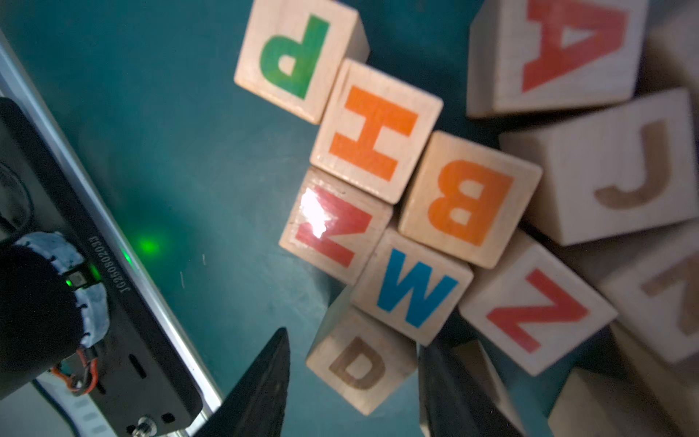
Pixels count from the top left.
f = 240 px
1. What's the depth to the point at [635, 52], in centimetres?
5.6 centimetres.
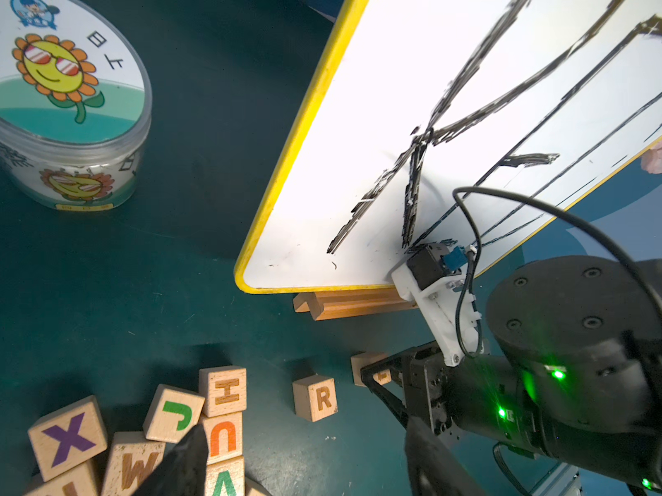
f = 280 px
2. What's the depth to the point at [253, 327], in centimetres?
24.7 centimetres.
